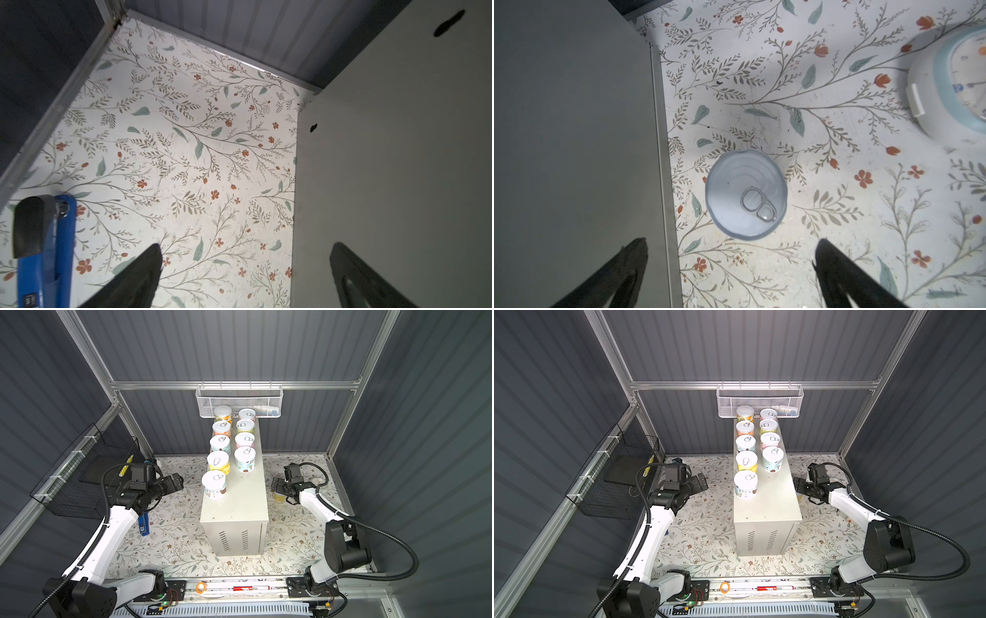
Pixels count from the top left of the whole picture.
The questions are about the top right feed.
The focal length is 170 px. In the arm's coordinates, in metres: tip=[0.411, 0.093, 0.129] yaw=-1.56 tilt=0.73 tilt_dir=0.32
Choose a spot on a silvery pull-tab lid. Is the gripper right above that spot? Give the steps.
Silvery pull-tab lid: at (746, 194)
Where the gripper would land: (747, 227)
Gap right in the image ≈ 0.001 m
Gap up in the image ≈ 0.026 m
Image right, in the arm's axes = (cos(yaw), sin(yaw)) = (cos(-1.56), sin(-1.56)) = (0.011, -1.000)
Image up, in the arm's axes = (-sin(yaw), cos(yaw)) = (1.000, 0.011)
Move = gap right × image right + gap up × image up = 0.001 × (0.011, -1.000) + 0.026 × (1.000, 0.011) = (0.026, -0.001) m
New position = tip + move = (0.411, 0.093) + (0.026, -0.001) = (0.437, 0.092) m
Distance to move = √(0.026² + (-0.001)²) = 0.026 m
Lined up (within 0.02 m)? 0.026 ≥ 0.02, so no
